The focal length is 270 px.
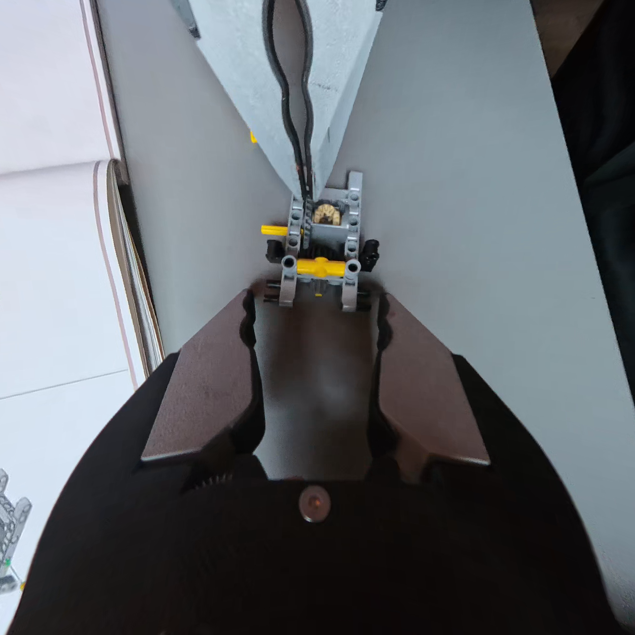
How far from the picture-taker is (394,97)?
17.1 centimetres

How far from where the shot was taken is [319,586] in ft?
0.133

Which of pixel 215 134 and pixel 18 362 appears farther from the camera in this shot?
pixel 215 134

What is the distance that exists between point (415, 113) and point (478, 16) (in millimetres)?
88

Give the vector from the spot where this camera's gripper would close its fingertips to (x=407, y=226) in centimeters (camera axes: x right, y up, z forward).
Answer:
(5.5, 4.0, 1.0)

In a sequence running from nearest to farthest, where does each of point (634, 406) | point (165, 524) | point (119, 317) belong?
point (165, 524) < point (119, 317) < point (634, 406)

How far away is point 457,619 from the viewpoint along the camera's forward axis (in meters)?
0.038

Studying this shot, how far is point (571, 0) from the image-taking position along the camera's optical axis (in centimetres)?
100.4

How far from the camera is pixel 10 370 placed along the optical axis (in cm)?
13.6

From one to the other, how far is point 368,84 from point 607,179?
0.154m

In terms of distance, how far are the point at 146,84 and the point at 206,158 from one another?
0.202ft

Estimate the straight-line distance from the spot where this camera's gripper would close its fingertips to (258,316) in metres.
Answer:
0.036

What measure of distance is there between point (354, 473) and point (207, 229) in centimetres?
16.1

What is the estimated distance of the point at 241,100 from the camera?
9.8 centimetres

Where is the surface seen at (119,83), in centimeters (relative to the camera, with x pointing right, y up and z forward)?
(-12.2, 14.4, 16.4)

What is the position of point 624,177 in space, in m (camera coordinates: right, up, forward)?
(0.170, 0.078, 0.148)

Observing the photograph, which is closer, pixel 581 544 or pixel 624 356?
pixel 581 544

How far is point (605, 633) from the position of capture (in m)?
0.039

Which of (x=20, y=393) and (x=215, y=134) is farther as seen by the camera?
(x=215, y=134)

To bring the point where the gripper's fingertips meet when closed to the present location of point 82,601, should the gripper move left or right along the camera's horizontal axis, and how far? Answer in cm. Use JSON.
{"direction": "left", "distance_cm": 3.4}

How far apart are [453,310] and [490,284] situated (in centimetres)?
2.9

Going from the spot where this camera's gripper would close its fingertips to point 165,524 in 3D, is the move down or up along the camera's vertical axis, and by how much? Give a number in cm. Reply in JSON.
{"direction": "down", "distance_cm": 5.2}

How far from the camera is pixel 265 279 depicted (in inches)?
6.08

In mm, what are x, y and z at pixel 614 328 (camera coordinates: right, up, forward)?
(184, -7, 165)

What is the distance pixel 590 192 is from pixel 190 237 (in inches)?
9.66

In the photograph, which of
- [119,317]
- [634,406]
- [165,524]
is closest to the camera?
[165,524]

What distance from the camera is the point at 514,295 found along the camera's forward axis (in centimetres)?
15.9
